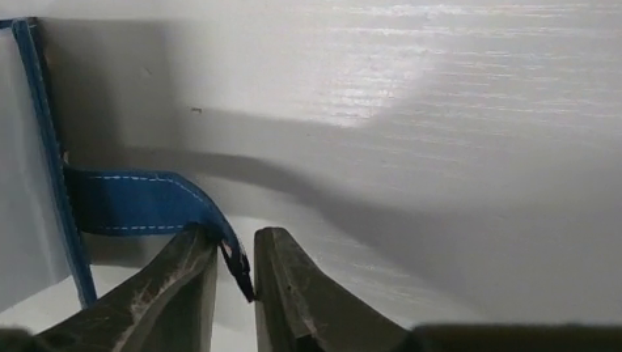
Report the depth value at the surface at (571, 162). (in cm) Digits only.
12.7

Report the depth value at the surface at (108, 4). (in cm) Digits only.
17.7

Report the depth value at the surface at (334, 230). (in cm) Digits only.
16.4

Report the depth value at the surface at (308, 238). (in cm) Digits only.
16.9

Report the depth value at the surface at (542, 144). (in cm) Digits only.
12.8

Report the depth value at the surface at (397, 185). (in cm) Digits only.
14.9

